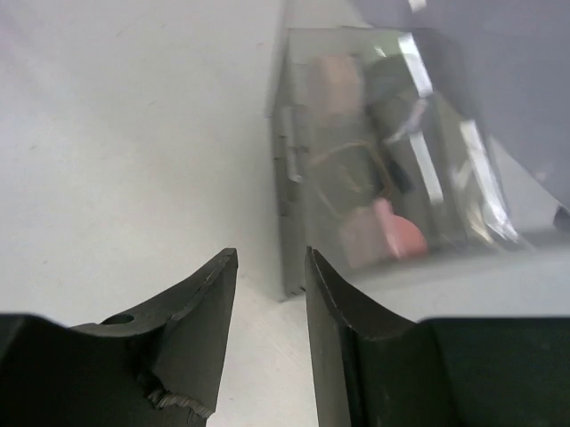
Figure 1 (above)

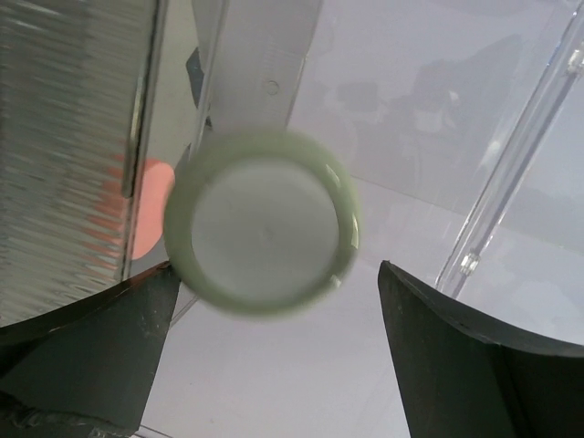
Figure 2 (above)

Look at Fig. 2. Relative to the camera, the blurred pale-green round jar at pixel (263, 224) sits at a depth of 0.14m.
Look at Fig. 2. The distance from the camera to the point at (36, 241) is 0.12m.
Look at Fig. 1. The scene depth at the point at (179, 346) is 0.07m.
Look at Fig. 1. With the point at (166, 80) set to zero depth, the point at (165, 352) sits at -0.41m.
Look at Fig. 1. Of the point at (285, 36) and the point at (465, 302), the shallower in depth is the point at (285, 36).
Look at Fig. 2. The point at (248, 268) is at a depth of 0.14m.
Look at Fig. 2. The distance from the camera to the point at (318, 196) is 0.13m.
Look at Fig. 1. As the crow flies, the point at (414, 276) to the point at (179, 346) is 0.42m.
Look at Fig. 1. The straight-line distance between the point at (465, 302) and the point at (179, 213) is 0.38m.
